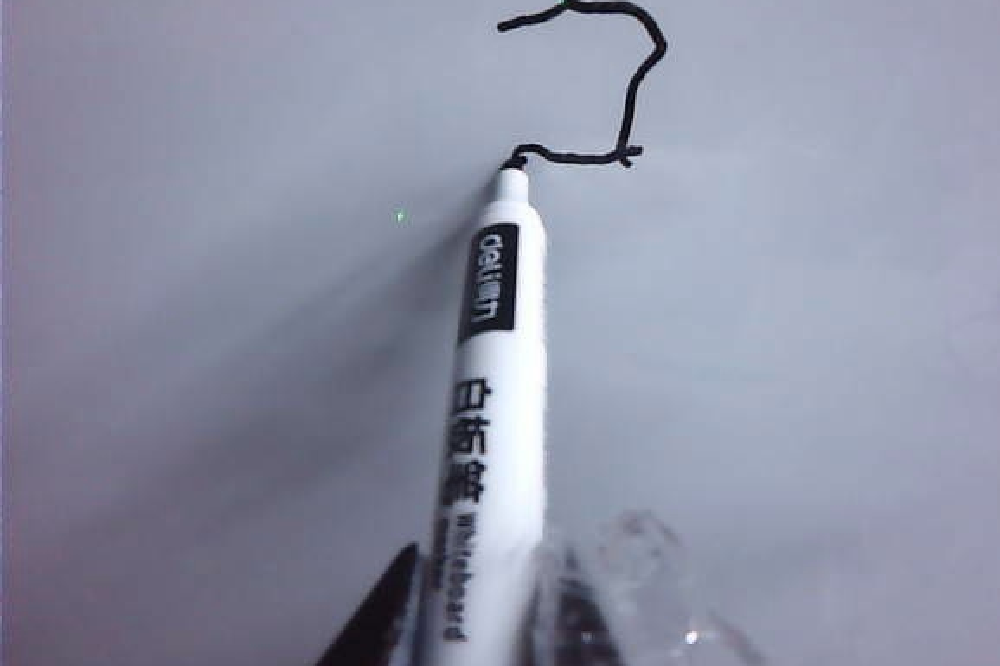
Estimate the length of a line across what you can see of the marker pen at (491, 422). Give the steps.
Physical span ≈ 1.3 cm
Edges: (448, 417), (544, 430)
Span in pixels = √((544 - 448)² + (430 - 417)²) = 97 px
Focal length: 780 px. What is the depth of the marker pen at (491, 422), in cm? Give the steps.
Distance from the camera = focal length · physical span / span in pixels = 780 · 1.3 / 97 = 10.5 cm
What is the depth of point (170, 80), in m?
0.17
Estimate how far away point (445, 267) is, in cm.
17.6
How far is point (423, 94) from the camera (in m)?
0.16
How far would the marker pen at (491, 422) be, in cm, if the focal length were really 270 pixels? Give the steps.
Distance from the camera = focal length · physical span / span in pixels = 270 · 1.3 / 97 = 3.6 cm
